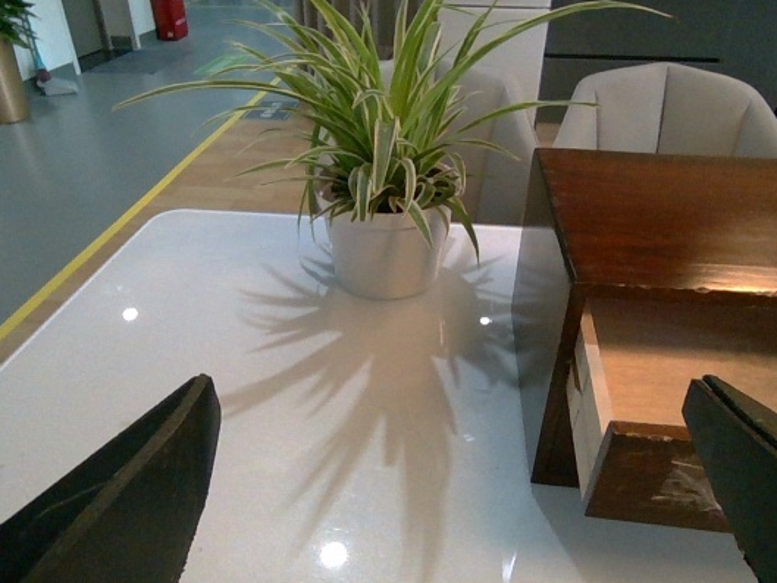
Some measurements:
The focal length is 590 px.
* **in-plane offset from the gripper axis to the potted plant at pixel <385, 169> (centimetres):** left: 1, down: 9
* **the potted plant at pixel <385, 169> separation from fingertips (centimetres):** 38
